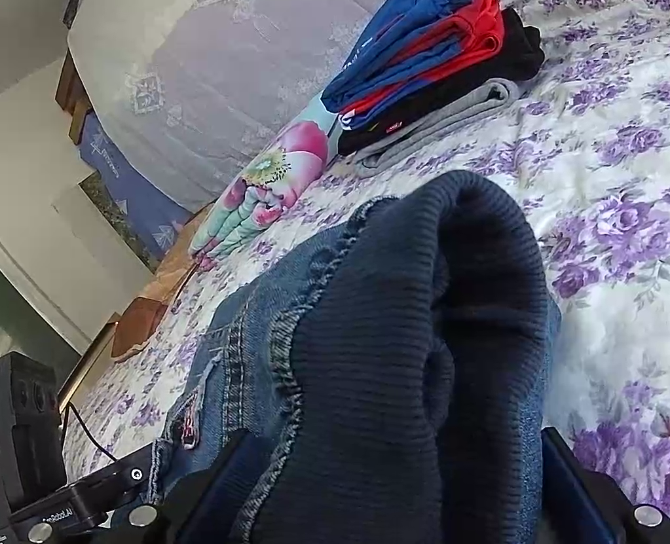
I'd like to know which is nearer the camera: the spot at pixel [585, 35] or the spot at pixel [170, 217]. Pretty sure it's the spot at pixel [585, 35].
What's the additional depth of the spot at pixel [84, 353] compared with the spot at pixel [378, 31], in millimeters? The spot at pixel [84, 353] sits 1274 millimeters further back.
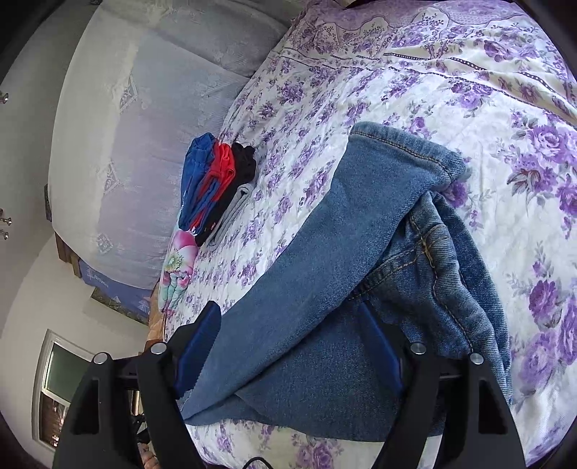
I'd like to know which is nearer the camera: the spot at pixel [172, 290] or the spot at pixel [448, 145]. Pretty sure it's the spot at pixel [448, 145].
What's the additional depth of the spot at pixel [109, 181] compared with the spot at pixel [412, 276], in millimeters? The spot at pixel [109, 181] sits 725 millimeters further back.
